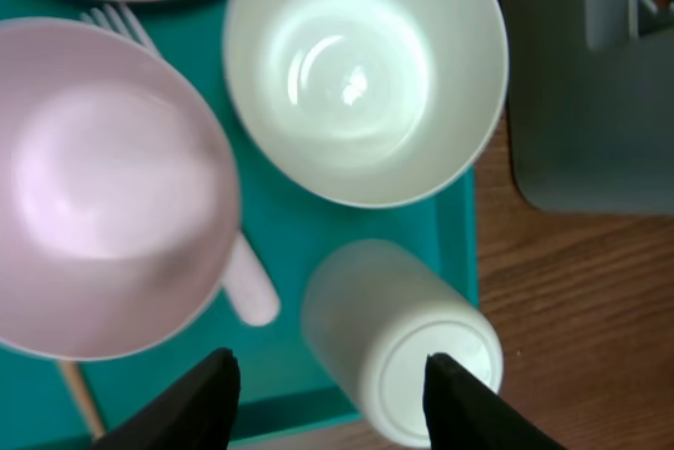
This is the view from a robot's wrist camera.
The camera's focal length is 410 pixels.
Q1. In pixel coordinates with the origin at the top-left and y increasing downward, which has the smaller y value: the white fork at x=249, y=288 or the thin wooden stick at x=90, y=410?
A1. the white fork

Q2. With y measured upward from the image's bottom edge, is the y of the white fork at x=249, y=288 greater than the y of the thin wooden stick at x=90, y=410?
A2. yes

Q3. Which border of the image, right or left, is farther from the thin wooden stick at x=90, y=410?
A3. right

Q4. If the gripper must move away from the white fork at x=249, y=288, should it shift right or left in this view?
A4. right

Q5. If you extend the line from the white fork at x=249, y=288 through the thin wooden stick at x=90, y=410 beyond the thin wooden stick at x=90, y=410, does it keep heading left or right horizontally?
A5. left

